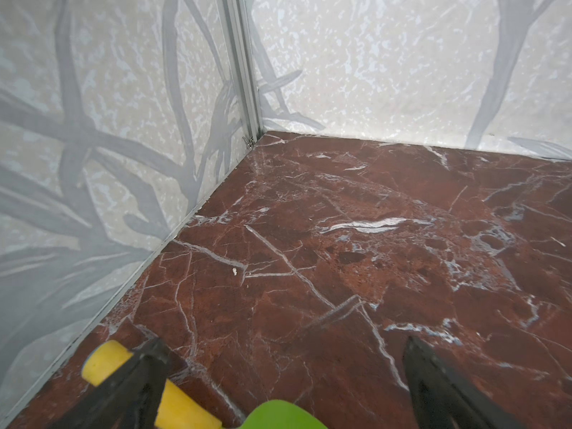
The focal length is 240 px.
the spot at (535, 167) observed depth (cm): 31.6
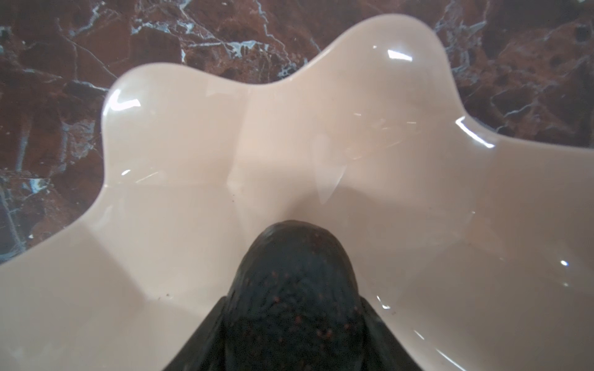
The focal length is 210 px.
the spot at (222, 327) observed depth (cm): 7.7
